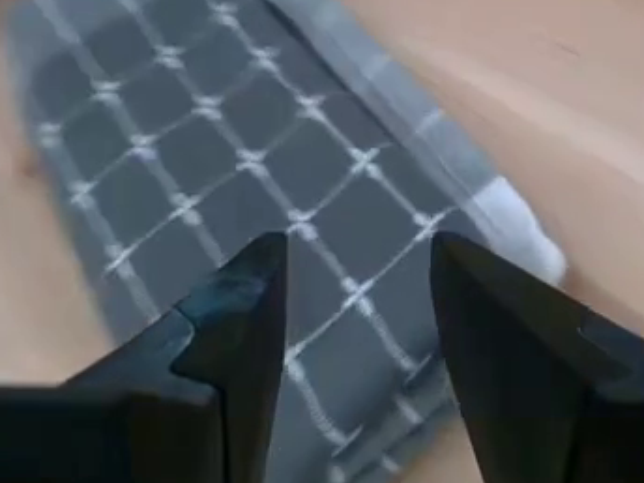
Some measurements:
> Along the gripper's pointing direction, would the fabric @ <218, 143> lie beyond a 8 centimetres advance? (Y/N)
Y
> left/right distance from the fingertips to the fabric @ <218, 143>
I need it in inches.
left by 1.9
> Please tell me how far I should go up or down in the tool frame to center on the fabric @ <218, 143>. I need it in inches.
down by 1.0
